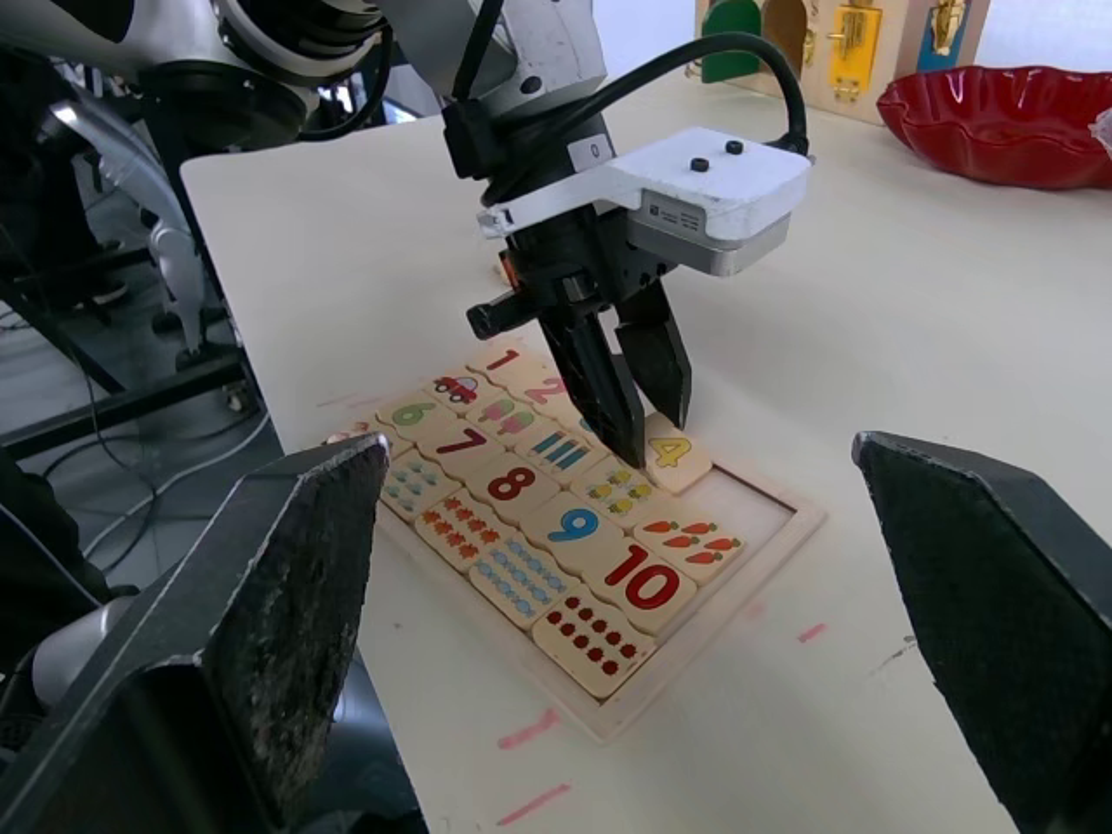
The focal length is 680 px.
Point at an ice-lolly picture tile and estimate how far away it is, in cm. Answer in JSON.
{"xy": [584, 633], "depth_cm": 23.0}
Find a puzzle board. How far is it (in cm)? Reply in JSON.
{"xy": [596, 569], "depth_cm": 25.0}
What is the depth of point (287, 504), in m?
0.070
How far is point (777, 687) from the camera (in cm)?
21.3
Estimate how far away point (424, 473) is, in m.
0.299
